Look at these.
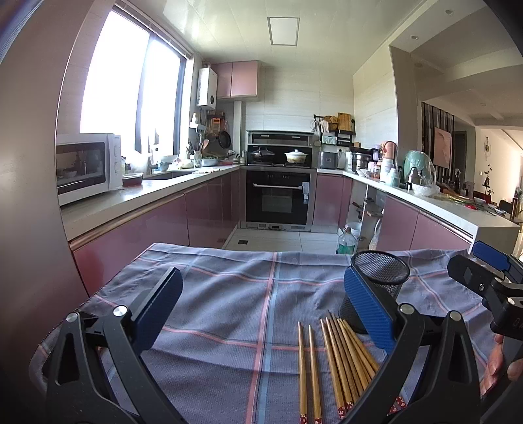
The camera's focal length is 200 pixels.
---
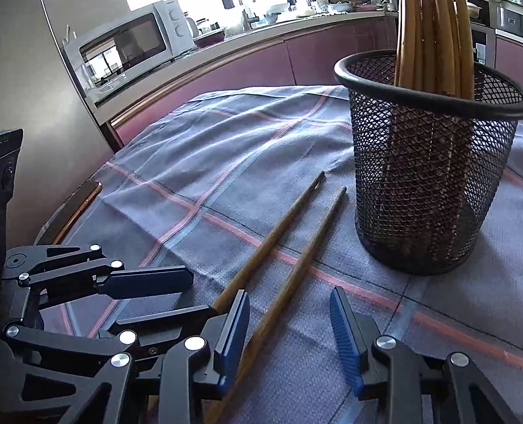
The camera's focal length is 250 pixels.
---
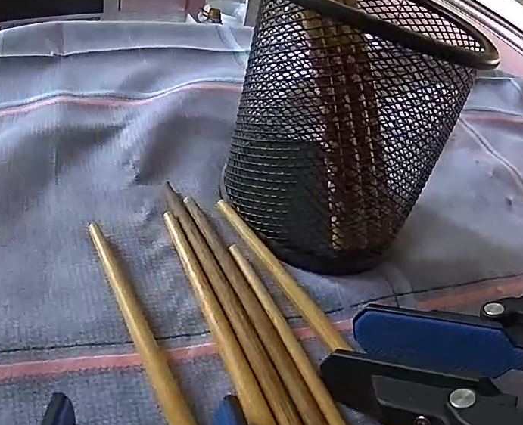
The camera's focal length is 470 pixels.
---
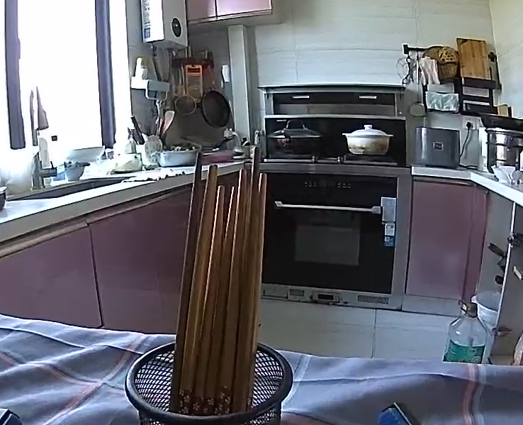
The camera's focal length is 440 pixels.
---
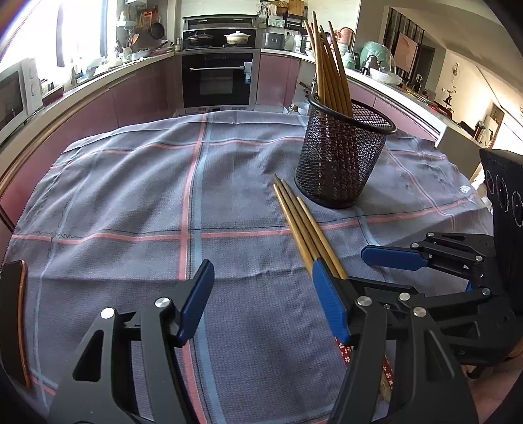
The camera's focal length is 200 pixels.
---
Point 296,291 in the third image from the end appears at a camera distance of 0.16 metres.
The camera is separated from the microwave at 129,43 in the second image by 0.62 metres.
